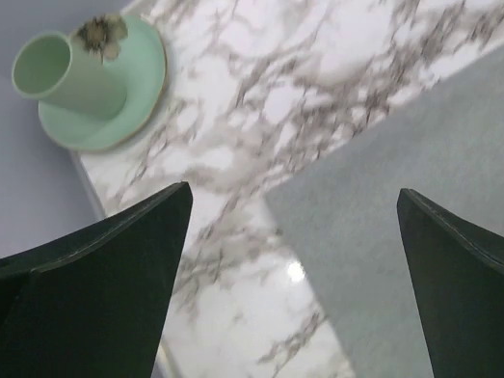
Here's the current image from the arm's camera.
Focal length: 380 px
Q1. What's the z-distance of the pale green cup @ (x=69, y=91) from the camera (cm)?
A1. 41.6

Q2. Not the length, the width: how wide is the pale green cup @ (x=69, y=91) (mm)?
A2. 71

